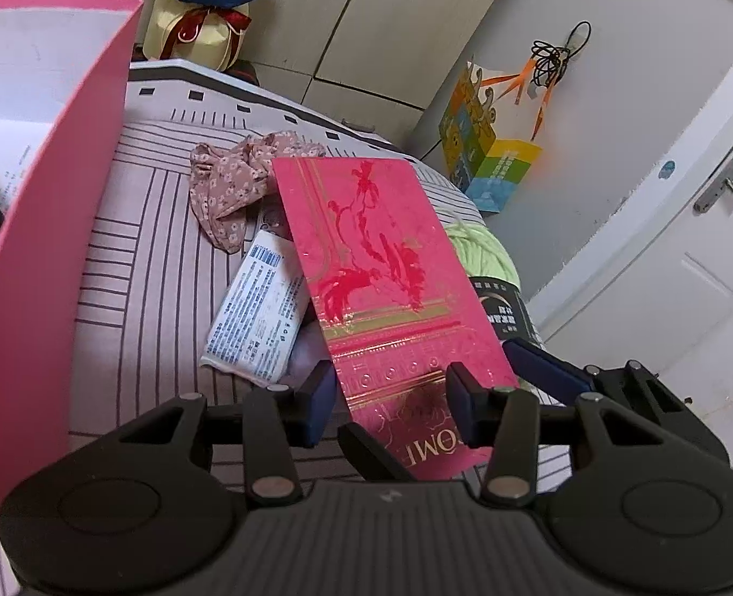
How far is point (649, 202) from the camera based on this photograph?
0.52 metres

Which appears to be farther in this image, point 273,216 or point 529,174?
point 529,174

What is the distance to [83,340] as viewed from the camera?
6.49 inches

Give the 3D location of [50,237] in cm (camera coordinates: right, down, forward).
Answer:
(-11.6, -2.0, 11.1)

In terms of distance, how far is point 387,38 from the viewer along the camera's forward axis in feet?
2.71

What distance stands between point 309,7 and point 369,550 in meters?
0.96

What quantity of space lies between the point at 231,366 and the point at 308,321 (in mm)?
50

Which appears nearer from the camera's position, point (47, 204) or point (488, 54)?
point (47, 204)

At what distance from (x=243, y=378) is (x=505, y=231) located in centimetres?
68.0

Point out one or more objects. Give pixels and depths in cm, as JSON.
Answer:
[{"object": "tall pink box", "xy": [44, 247], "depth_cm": 10.5}, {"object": "white packet", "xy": [261, 317], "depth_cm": 19.4}, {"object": "floral pink scrunchie", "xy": [239, 181], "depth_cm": 21.9}, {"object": "light green yarn ball", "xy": [484, 253], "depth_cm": 24.2}]

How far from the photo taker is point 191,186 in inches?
9.64

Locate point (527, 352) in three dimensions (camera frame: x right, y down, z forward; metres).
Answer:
(0.078, 0.027, 0.183)

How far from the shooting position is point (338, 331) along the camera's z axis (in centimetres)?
17.0

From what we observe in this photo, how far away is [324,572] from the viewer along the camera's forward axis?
0.145ft

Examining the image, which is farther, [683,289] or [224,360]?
[683,289]

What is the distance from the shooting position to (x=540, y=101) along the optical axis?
64.6cm

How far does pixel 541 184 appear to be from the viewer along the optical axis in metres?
0.68

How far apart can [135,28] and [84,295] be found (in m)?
0.17
